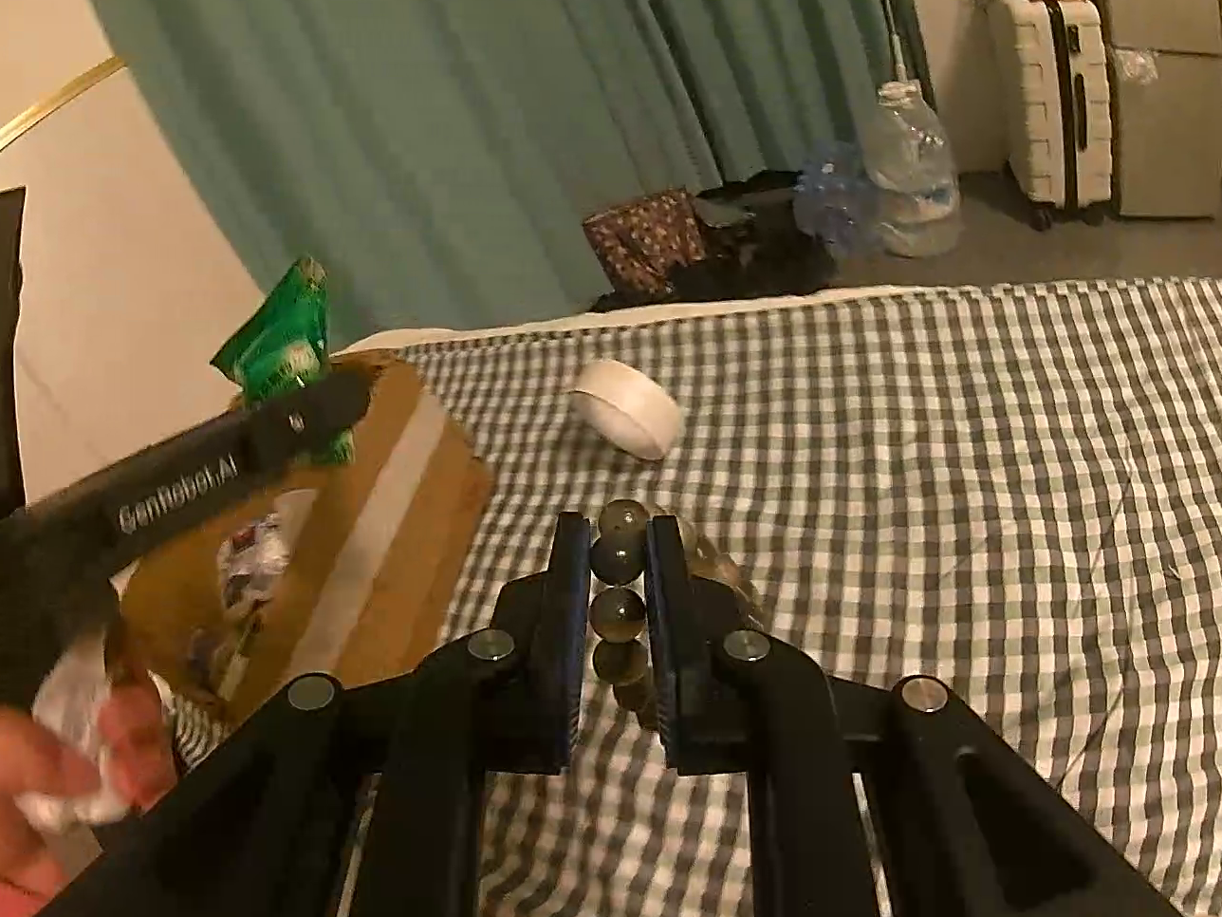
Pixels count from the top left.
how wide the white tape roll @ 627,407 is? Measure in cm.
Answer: 5.3 cm
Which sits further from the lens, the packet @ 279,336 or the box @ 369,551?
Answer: The box
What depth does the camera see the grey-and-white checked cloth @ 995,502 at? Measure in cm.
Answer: 28.7 cm
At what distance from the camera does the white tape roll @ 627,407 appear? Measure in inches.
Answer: 14.8 in
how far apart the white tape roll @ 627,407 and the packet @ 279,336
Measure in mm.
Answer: 225 mm
